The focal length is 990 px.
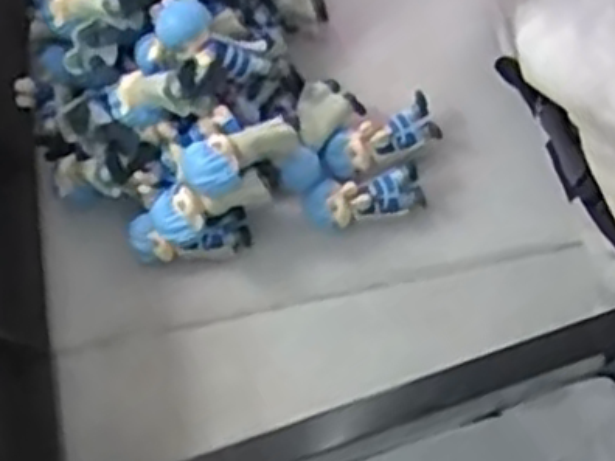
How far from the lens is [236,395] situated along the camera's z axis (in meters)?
0.53

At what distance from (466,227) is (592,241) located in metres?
0.07

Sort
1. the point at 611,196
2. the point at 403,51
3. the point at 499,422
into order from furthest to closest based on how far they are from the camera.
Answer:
the point at 403,51, the point at 499,422, the point at 611,196

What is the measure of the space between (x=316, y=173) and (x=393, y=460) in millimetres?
151

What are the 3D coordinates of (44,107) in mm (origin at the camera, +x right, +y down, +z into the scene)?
(-143, -67, 551)

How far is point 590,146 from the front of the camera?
0.42 metres

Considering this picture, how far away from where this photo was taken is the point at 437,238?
0.53 meters

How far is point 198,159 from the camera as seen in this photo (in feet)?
1.53

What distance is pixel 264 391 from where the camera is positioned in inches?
20.96

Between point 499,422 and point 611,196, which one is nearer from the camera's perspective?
point 611,196

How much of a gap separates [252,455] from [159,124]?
17.5 centimetres

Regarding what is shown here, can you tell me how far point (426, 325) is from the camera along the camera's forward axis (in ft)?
1.75

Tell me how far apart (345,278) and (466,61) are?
13.6 centimetres

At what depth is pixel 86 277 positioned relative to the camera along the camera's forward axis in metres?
0.55

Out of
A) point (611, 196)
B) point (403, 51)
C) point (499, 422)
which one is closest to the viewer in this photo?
point (611, 196)

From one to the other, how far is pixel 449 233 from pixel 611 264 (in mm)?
89

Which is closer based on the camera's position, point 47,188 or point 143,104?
point 143,104

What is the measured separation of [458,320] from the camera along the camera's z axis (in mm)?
531

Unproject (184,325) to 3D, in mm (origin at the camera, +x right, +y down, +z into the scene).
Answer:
(-65, 50, 531)

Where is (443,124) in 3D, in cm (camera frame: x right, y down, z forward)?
(7.4, -5.7, 53.5)

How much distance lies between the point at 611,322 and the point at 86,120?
276mm

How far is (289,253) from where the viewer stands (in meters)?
0.53

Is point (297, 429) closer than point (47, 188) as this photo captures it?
Yes
